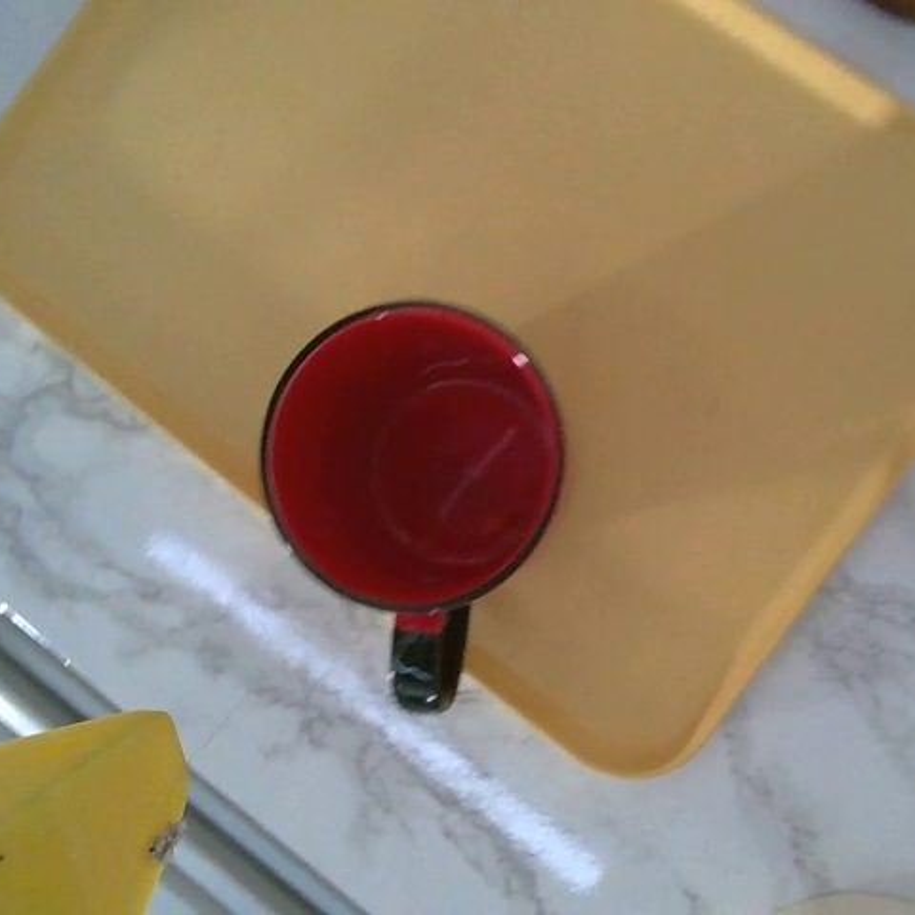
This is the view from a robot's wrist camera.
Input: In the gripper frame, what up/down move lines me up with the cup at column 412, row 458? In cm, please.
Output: down by 4.8
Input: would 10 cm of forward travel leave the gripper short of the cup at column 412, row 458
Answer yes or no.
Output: yes
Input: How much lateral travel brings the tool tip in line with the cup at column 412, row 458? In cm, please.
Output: left by 5.5
